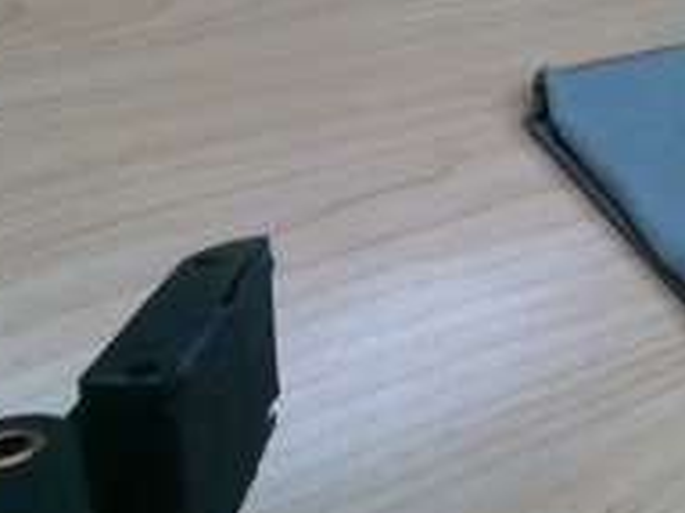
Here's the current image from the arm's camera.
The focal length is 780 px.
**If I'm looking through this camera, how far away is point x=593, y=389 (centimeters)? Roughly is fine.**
18

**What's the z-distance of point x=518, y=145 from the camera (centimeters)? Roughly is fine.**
24

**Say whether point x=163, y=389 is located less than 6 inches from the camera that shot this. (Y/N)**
Y

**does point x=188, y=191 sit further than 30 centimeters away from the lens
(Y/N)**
N

